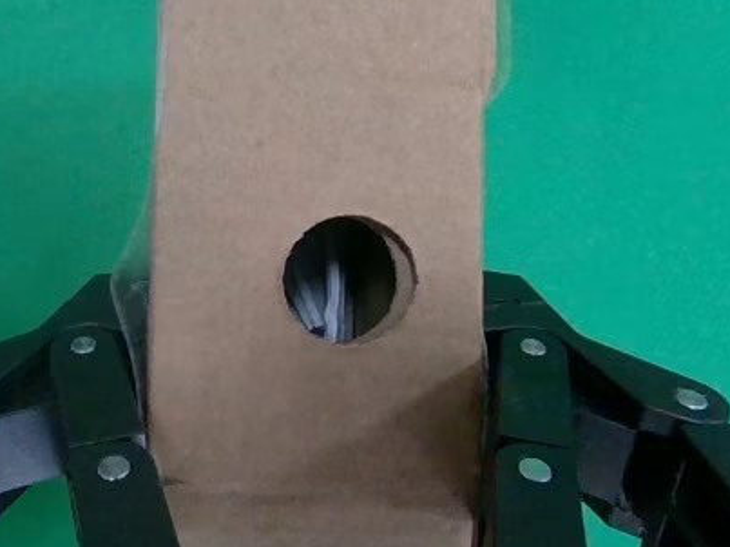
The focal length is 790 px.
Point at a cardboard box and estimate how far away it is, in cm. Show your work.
Position in the image: (287, 430)
Opposite edges: (155, 182), (481, 194)
Apparent size = √((481 - 155)² + (194 - 182)²) = 326 px
Real size ≈ 4.9 cm
Depth = focal length × real size / apparent size = 790 × 4.9 / 326 = 11.9 cm
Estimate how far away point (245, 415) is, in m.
0.117
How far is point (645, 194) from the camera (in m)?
0.353
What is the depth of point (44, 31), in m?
0.361
